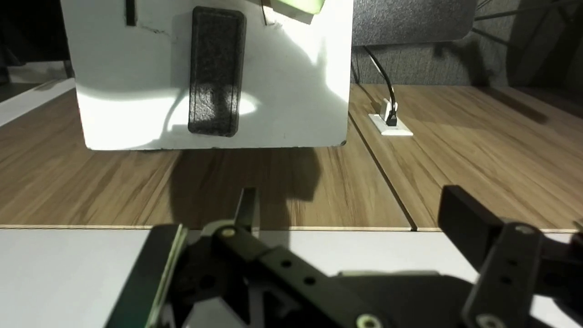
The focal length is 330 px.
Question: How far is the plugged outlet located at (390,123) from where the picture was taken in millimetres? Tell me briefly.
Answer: Close to 913 mm.

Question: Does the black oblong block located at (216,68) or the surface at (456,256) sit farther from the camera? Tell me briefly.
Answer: The surface at (456,256) is the more distant one.

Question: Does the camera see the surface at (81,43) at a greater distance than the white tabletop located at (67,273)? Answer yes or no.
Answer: No

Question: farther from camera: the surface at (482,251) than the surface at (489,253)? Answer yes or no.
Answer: Yes

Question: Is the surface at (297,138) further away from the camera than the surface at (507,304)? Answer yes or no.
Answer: Yes

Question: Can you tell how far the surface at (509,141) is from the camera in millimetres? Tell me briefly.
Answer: I'd say 827 mm.

